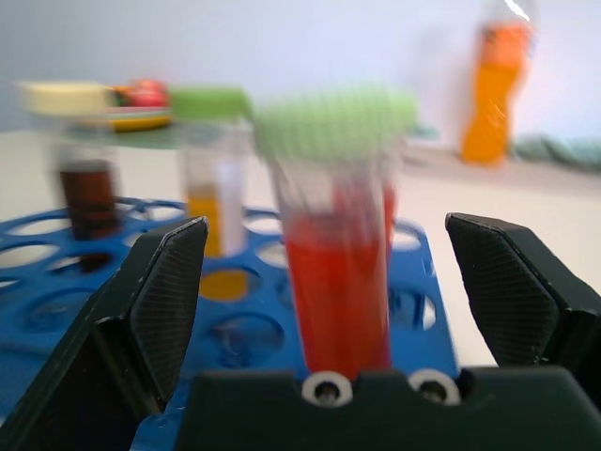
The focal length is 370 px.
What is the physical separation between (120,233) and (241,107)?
10.0 cm

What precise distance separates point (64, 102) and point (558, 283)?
0.191 m

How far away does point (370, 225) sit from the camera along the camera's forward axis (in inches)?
3.37

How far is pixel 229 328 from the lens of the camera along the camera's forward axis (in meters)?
0.136

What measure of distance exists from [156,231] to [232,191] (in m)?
0.089

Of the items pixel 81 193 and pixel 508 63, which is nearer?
pixel 81 193

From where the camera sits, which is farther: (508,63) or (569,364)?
(508,63)

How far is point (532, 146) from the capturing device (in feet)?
1.788

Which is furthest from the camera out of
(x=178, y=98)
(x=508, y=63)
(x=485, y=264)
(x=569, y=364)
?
(x=508, y=63)

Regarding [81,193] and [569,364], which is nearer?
[569,364]

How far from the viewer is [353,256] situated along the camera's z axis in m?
0.087

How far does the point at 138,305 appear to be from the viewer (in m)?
0.064

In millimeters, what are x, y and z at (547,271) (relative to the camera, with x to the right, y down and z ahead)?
(46, 9, 68)

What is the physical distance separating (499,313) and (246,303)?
9.3 cm

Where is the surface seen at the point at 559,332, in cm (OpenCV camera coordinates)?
(4.4, 1.8, 6.2)

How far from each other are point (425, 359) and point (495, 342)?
4.1 cm

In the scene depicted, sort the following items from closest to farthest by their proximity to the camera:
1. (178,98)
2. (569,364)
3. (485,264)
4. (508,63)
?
(569,364)
(485,264)
(178,98)
(508,63)

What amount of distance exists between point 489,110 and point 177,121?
0.488 meters

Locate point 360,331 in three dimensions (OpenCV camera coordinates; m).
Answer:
(0.016, 0.027, 0.095)

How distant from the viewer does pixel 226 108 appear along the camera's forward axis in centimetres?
15.4

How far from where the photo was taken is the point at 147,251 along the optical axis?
7.5 centimetres

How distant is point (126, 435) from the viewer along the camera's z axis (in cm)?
6.5

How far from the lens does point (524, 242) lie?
76 millimetres
